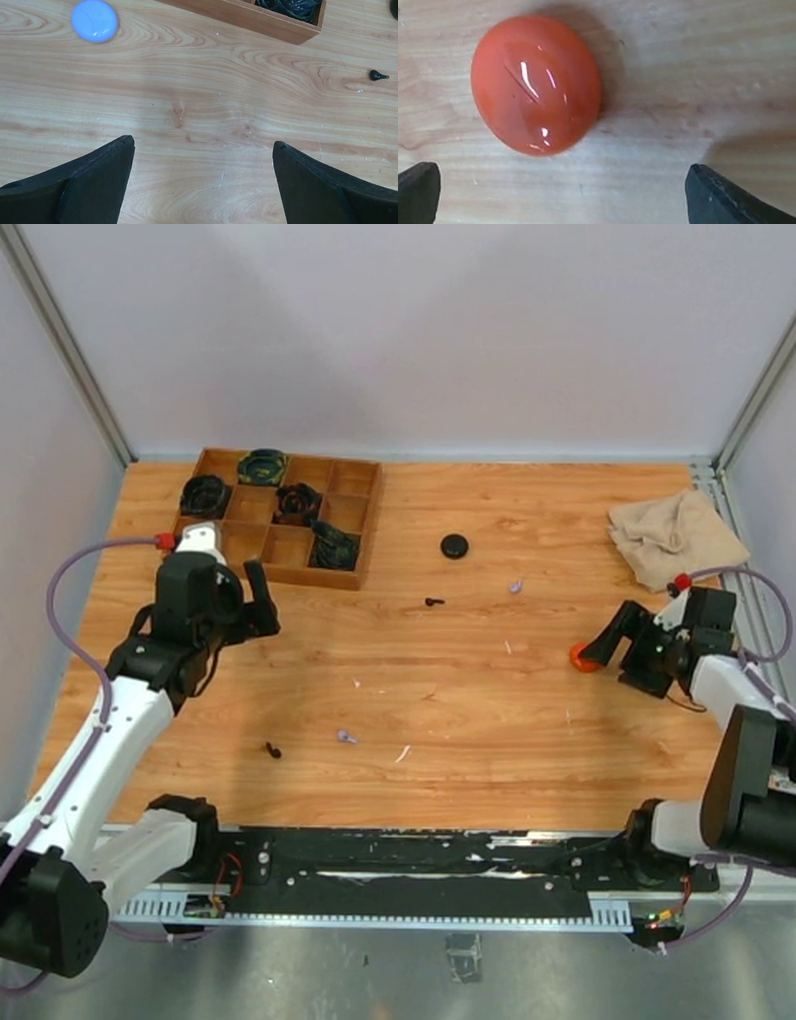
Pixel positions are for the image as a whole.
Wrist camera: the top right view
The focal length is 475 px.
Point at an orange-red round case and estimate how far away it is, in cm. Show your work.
Pixel: (537, 102)
Endpoints: (496, 24), (575, 143)
Span in the image = sqrt((575 - 496)^2 + (143 - 24)^2) = 143 px
True span ≈ 4.7 cm
Distance from the camera = focal length * true span / span in the image = 475 * 4.7 / 143 = 15.6 cm
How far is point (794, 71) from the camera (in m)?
0.130
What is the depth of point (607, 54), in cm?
15.8
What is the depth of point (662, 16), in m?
0.144
